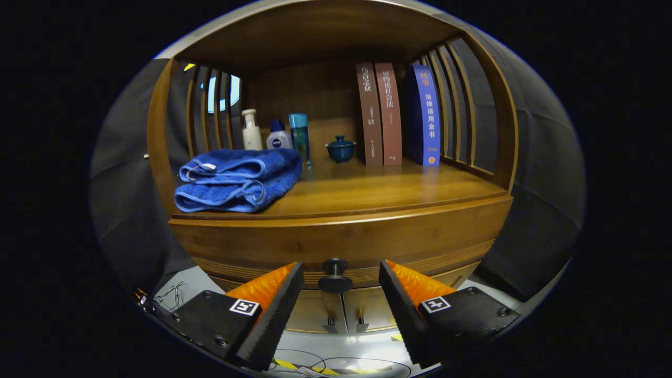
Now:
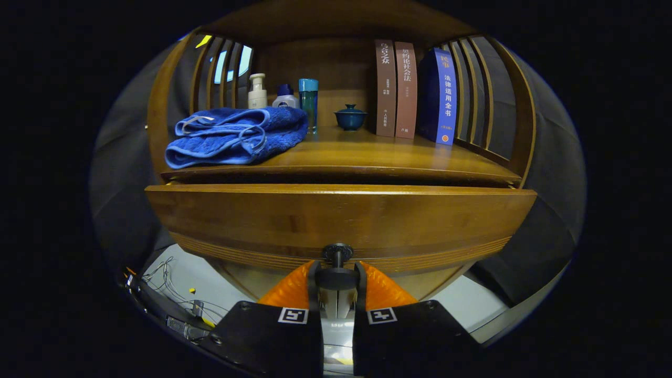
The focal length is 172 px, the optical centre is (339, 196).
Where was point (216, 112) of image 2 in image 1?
[215, 154]
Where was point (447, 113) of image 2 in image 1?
[431, 135]
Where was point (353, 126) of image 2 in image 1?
[344, 158]
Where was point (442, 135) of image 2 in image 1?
[428, 157]
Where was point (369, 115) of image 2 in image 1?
[358, 145]
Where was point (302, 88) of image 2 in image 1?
[292, 124]
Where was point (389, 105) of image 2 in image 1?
[375, 135]
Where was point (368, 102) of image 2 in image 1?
[356, 130]
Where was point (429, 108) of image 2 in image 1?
[414, 131]
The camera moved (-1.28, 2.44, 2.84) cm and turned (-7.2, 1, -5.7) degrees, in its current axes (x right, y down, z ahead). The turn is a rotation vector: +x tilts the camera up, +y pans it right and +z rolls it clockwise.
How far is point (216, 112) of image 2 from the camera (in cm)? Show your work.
In image 1: (215, 154)
Lens distortion: too large to triangulate
Depth by eye ≈ 19.2 cm
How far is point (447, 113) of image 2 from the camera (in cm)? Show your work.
In image 1: (431, 135)
Lens distortion: too large to triangulate
Depth by eye ≈ 24.2 cm
